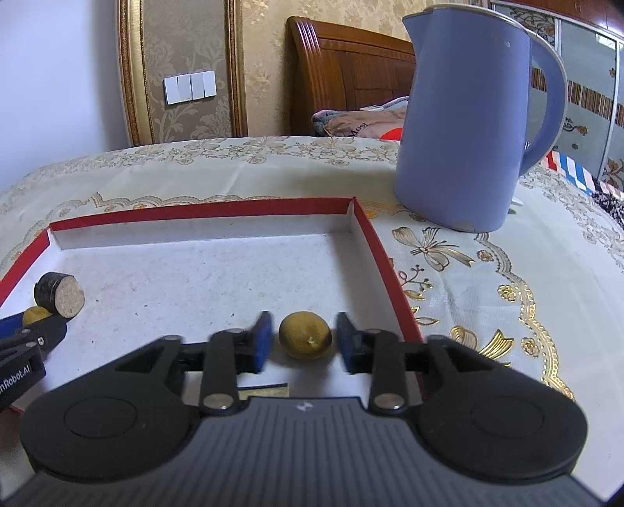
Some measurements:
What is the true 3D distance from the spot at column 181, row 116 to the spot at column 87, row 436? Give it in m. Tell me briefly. Around 0.978 metres.
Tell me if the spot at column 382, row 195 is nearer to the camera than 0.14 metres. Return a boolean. false
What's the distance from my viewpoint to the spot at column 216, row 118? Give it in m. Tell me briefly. Around 0.908 metres.
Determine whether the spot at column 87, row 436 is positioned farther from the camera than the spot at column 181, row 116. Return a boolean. false
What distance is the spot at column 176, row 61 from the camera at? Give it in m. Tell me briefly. Around 0.709 metres.
